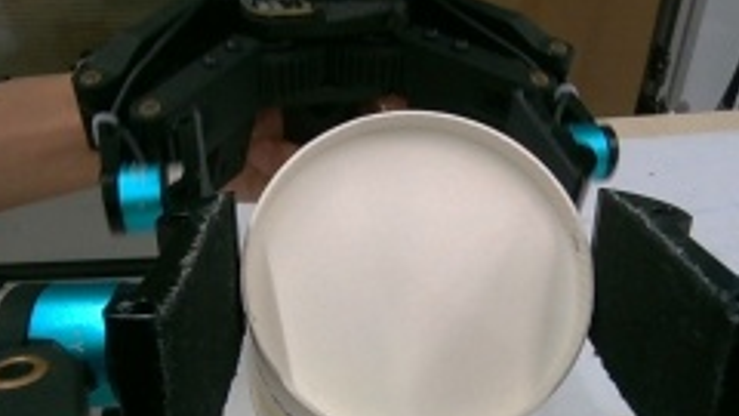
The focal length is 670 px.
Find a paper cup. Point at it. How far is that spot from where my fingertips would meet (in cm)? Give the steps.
Where the fingertips would meet: at (415, 318), depth ≈ 11.2 cm
Paper cup: at (420, 288), depth ≈ 10.6 cm
Forward = object depth - fingertip depth = 10.6 - 11.2 = -0.6 cm
Right of the fingertips ≈ 0.0 cm
Down from the fingertips ≈ -0.5 cm
Distance = sqrt(forward^2 + right^2 + down^2) = sqrt((-0.6)^2 + 0.0^2 + (-0.5)^2) = 0.8 cm
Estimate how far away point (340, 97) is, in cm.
20.3
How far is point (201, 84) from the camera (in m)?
0.166
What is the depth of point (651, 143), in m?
0.586
